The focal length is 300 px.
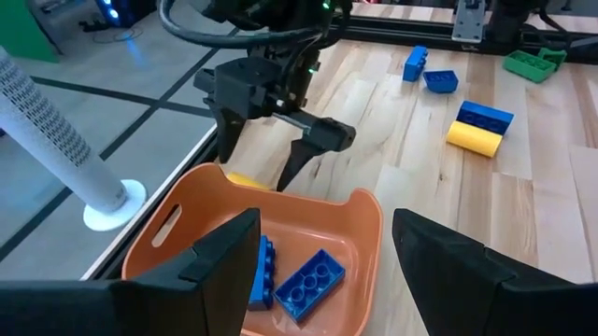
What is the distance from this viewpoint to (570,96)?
0.461m

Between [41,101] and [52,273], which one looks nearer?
[41,101]

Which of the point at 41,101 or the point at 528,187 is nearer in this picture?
the point at 528,187

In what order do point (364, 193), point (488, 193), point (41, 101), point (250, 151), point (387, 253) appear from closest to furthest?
point (364, 193) < point (387, 253) < point (488, 193) < point (250, 151) < point (41, 101)

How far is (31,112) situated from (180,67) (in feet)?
4.997

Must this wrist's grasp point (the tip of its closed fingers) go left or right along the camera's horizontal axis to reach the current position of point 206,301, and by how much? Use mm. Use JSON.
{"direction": "left", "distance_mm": 29}

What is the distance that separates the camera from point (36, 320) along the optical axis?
0.117 ft

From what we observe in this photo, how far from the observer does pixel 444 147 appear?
417 mm

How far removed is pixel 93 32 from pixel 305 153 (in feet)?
12.274

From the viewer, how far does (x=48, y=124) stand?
42.35 inches

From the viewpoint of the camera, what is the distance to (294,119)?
301 millimetres

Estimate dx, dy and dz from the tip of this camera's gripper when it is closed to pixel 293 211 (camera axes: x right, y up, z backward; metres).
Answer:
(-0.019, -0.026, -0.225)

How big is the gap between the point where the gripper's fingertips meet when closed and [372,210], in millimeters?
178

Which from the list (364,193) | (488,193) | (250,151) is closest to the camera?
(364,193)

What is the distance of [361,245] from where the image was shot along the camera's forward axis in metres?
0.313

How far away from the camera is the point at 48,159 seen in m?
1.140

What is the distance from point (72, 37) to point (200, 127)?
229.6cm

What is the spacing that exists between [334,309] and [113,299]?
28.3cm

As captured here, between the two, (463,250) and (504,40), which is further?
(504,40)

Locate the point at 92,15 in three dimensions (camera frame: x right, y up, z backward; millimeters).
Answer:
(-2169, 1616, -3106)

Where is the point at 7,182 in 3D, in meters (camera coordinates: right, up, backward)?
(-1.693, -0.068, -1.725)

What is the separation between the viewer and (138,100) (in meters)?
2.150

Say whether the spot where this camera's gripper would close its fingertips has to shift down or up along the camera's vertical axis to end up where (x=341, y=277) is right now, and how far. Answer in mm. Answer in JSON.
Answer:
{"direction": "down", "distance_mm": 85}

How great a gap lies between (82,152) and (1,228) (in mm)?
755

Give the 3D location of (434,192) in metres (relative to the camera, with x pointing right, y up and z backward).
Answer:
(0.163, -0.027, -0.369)

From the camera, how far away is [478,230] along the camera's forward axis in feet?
1.086

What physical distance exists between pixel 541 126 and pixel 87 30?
389.9 centimetres
